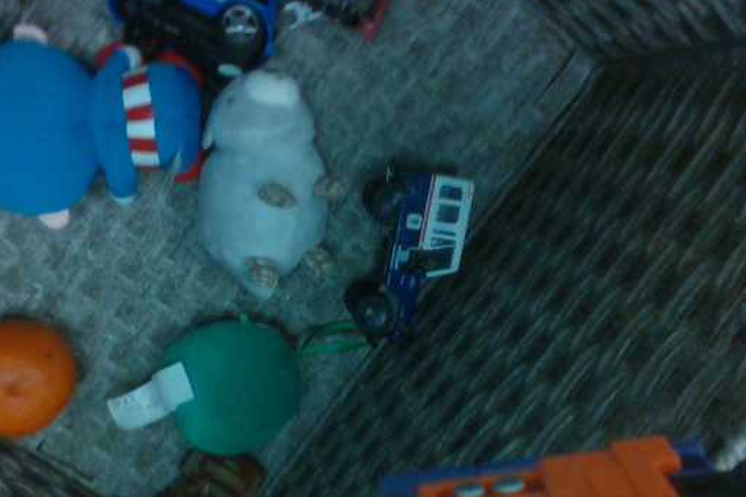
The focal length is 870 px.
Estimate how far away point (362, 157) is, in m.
0.49
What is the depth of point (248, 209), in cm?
42.7
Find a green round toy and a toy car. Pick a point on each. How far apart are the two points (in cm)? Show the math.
Green round toy: pixel (239, 362), depth ≈ 49.1 cm
Toy car: pixel (374, 306), depth ≈ 49.3 cm
Difference across the image ≈ 8.2 cm
Depth difference = 49.3 - 49.1 = 0.2 cm
Straight-line distance = √(difference across the image² + depth difference²) = √(8.2² + 0.2²) = 8.2 cm
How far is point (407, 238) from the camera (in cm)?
47.5
